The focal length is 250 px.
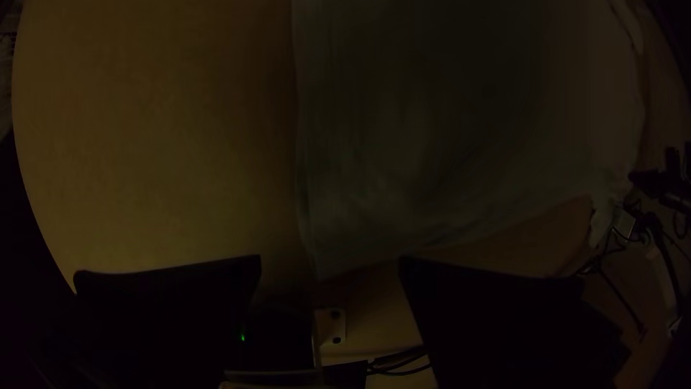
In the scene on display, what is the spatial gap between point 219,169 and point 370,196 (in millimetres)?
87

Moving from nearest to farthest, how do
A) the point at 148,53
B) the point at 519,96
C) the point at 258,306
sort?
the point at 148,53 → the point at 519,96 → the point at 258,306

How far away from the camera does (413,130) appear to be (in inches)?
5.19

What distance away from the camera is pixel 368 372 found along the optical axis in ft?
0.796

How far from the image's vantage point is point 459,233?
166 mm

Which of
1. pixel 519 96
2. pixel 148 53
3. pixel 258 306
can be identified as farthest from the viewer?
pixel 258 306

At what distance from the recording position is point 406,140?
0.439ft

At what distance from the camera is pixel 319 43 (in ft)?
0.353

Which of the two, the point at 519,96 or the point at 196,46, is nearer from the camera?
the point at 196,46

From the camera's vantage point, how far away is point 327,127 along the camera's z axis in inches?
4.96

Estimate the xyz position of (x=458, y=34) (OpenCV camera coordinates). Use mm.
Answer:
(76, -97, 109)

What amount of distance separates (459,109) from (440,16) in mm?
59

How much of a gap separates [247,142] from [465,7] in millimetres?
156

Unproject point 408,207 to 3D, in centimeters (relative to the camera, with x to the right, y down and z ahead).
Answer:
(4.9, 0.6, 15.1)

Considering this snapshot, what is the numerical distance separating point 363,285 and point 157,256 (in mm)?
155

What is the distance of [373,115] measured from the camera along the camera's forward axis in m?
0.126

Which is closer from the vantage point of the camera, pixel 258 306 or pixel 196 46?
pixel 196 46

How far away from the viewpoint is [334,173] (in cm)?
13.7

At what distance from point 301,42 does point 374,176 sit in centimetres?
8.4

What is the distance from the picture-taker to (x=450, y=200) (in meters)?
0.153

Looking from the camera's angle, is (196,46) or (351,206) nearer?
(196,46)

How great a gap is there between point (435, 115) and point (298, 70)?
8.0cm

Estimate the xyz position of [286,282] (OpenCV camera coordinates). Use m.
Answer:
(-0.031, 0.059, 0.165)
